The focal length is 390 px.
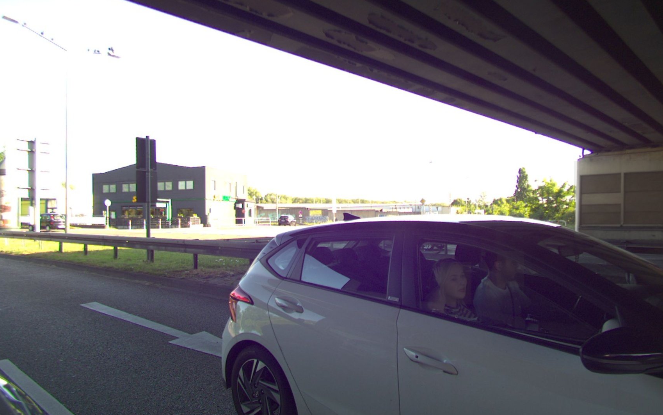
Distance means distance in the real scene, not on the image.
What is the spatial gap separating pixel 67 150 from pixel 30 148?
3656 millimetres

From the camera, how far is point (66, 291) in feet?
25.2

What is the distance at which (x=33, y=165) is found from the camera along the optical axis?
21087 mm

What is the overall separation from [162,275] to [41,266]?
6036 millimetres

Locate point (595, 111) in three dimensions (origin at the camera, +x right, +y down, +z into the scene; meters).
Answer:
(10.64, -3.75, 15.77)

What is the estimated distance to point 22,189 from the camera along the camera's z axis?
20640 millimetres

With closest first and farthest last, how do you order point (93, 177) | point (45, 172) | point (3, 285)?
point (3, 285) < point (45, 172) < point (93, 177)

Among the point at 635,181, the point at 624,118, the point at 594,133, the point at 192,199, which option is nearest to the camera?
the point at 624,118

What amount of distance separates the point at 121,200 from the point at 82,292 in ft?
163

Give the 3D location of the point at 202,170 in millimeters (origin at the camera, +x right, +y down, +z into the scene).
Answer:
(-15904, -4352, 47929)

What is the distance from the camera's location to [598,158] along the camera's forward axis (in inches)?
834

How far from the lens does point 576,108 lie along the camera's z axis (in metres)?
13.7

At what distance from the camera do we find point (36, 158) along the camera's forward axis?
21017 mm

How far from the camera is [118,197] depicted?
51.7 meters

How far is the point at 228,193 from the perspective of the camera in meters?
52.9

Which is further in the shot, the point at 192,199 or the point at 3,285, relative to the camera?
the point at 192,199

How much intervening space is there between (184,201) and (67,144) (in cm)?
2981

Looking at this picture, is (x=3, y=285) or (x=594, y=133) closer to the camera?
(x=3, y=285)

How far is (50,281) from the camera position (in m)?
8.97

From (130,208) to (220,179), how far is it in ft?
50.8

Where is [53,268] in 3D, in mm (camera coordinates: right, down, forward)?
(-8132, 1730, 11339)

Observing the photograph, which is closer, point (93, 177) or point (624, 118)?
point (624, 118)

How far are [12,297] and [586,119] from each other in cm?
1841
